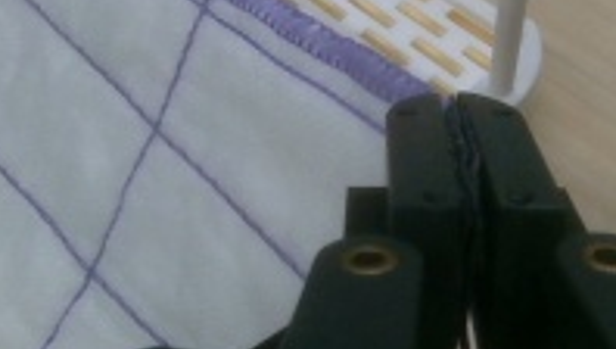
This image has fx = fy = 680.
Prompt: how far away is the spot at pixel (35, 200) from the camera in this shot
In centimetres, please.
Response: 21.8

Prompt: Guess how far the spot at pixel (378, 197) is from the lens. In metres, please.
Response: 0.088

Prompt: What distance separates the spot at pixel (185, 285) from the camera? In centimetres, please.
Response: 19.5

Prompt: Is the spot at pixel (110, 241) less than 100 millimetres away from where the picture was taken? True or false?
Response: False.

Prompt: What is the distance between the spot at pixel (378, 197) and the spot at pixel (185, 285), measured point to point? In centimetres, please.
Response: 11.9

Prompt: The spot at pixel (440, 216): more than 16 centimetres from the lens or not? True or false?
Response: False.

